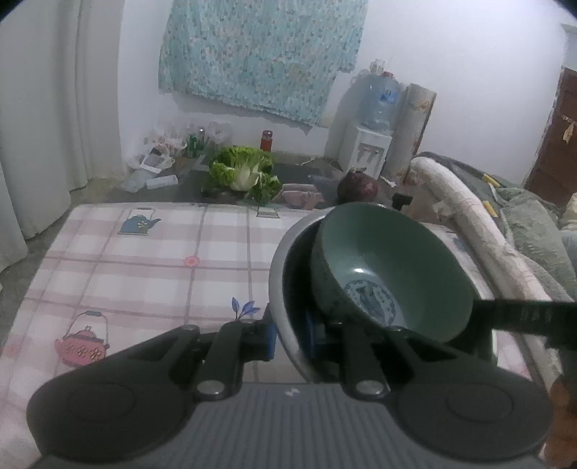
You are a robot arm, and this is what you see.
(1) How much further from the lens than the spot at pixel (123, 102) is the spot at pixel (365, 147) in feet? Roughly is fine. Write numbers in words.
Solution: two feet
